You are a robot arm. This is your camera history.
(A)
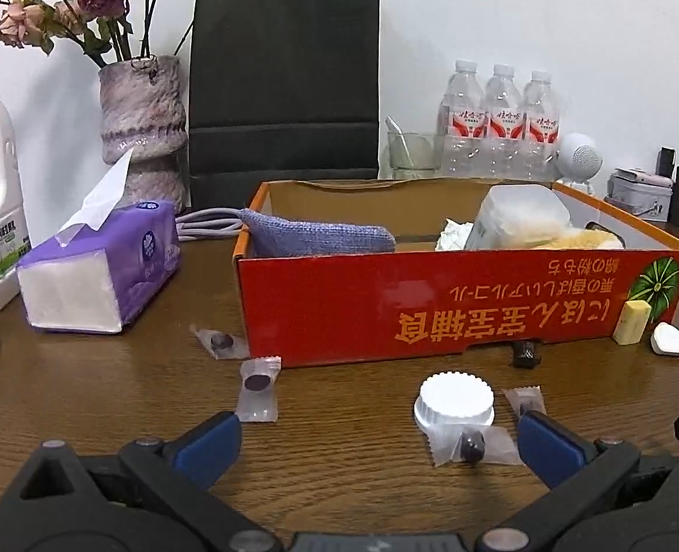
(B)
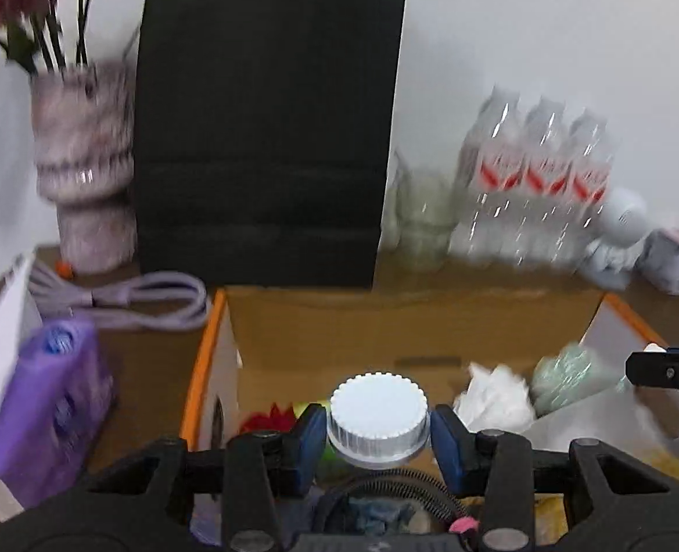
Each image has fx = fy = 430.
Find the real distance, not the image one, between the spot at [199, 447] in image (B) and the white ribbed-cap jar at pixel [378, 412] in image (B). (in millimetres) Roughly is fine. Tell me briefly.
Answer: Looks like 99 millimeters.
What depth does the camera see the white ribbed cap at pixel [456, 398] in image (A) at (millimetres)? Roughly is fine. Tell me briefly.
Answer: 200 millimeters.
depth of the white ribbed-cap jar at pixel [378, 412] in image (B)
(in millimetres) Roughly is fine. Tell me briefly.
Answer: 146 millimeters, roughly.
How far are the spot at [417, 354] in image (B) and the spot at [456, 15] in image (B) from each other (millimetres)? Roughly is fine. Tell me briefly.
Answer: Somewhere around 387 millimeters.
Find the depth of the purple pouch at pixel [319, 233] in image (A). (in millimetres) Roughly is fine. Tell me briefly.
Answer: Somewhere near 233 millimeters.
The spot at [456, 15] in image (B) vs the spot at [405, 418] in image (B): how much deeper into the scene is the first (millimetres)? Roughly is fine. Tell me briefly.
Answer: Around 289 millimeters deeper.
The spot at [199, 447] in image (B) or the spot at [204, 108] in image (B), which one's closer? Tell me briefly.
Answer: The spot at [199, 447] in image (B) is closer to the camera.
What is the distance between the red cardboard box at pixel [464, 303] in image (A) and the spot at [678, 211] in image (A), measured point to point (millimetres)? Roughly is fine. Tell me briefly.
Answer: Around 653 millimeters.
